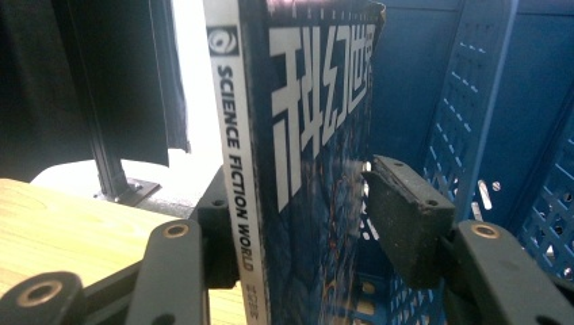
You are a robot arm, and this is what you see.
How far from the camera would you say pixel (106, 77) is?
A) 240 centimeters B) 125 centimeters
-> B) 125 centimeters
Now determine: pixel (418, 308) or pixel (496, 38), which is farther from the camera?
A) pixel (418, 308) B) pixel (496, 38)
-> A) pixel (418, 308)
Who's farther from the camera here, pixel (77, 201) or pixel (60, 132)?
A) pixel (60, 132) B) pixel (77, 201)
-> A) pixel (60, 132)
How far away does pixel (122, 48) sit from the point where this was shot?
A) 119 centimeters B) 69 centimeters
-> A) 119 centimeters
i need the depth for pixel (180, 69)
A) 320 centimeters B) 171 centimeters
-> B) 171 centimeters
